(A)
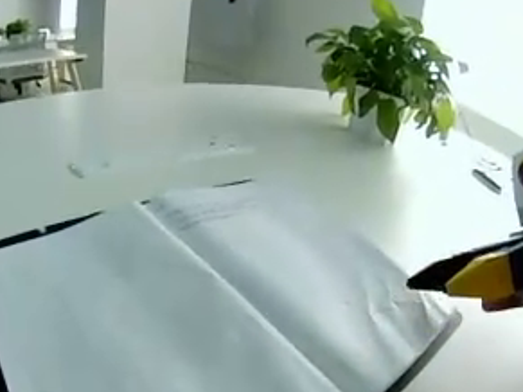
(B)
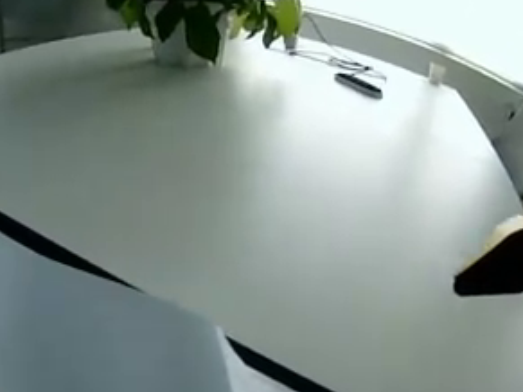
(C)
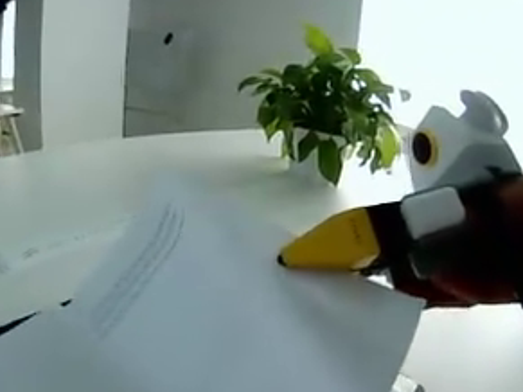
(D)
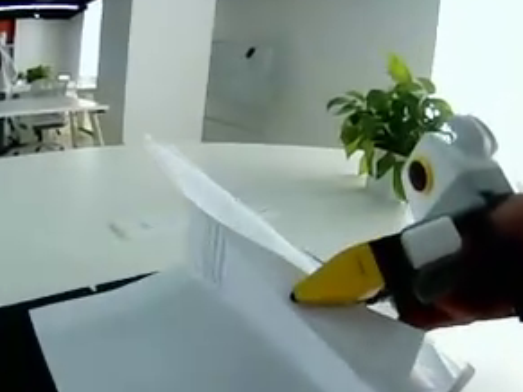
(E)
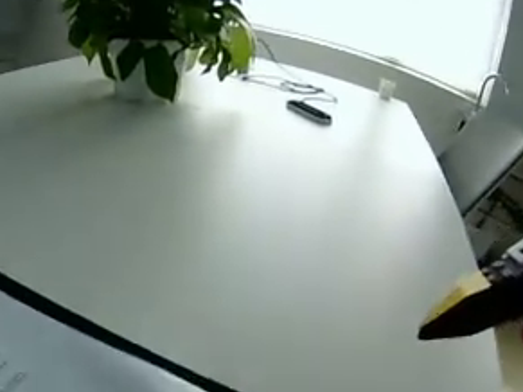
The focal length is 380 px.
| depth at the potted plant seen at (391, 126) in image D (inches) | 35.3 |
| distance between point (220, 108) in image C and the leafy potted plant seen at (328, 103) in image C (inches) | 94.5 |
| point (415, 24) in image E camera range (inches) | 78.0 |
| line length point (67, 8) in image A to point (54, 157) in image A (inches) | 256.9 |
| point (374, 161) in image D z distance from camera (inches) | 36.6 |
